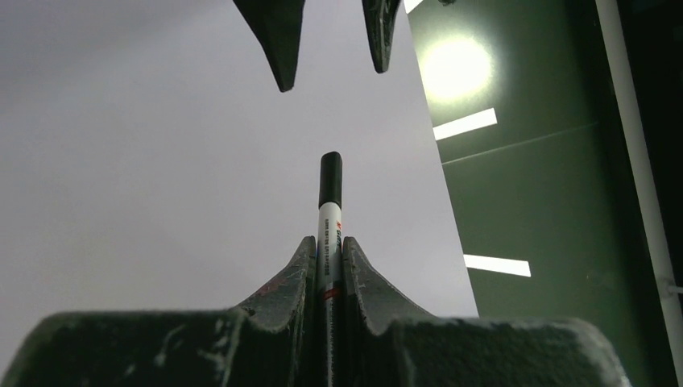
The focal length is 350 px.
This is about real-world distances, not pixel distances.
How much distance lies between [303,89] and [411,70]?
0.278m

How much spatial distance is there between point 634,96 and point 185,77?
1.477 metres

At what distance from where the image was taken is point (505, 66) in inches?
44.89

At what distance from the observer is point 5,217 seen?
1.730 ft

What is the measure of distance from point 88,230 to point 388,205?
0.568 meters

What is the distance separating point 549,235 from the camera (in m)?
1.158

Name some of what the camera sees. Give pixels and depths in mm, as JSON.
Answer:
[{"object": "marker", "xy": [329, 211], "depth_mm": 155}]

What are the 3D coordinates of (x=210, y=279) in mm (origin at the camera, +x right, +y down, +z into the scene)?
(-241, 153, 638)

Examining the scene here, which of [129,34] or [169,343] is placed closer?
[169,343]

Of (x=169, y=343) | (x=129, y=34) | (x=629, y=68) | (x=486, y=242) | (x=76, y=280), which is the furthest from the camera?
(x=629, y=68)

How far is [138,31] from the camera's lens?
0.619m

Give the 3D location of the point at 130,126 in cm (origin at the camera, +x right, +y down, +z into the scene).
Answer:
(-37.0, -12.1, 60.5)

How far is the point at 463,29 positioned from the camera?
111.2 centimetres

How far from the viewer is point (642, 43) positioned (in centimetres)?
123.8

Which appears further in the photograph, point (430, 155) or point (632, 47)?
point (632, 47)

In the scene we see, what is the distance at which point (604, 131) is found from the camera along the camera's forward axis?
1.228 meters

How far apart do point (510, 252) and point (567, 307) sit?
0.303 m

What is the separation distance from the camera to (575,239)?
3.890ft
